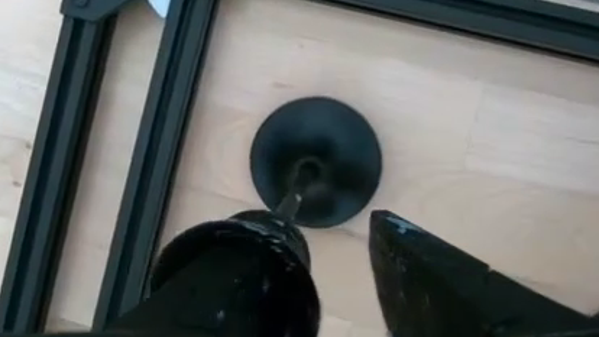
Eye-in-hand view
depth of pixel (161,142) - 9 inches.
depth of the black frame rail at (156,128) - 9 inches.
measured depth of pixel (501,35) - 9 inches.
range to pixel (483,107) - 10 inches.
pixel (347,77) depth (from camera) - 10 inches.
